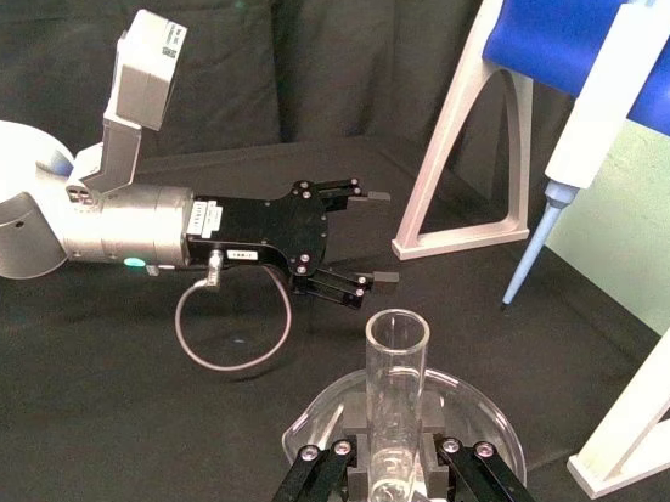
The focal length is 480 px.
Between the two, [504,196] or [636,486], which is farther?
[504,196]

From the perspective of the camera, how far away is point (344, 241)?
1.767 feet

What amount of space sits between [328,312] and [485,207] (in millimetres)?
290

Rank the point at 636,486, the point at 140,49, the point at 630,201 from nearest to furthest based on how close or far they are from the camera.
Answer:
the point at 140,49
the point at 636,486
the point at 630,201

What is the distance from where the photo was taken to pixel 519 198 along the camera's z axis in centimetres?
52.1

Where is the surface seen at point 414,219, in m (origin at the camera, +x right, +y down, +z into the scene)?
(0.082, -0.033, 0.495)

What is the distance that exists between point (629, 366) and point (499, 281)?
0.461 ft

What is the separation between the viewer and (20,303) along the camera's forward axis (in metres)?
0.443

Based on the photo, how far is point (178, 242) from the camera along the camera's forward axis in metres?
0.326

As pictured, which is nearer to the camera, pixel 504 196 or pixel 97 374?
pixel 97 374

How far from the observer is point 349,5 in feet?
2.243

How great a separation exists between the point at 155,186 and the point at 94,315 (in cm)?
16.5

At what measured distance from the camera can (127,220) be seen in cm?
32.0

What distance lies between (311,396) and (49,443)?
179 millimetres

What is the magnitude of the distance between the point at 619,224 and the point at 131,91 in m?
0.774

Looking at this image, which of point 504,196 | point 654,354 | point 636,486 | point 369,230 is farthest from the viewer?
point 504,196

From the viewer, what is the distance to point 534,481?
0.312 m

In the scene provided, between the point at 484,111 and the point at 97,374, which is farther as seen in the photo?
the point at 484,111

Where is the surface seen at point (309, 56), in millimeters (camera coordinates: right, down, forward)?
(-37, -287, 712)

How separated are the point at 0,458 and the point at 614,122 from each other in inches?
17.28

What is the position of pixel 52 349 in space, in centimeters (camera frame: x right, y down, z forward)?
(-23.0, 8.1, 39.7)

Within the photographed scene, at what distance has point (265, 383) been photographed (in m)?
0.370

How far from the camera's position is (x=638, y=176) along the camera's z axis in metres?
0.711
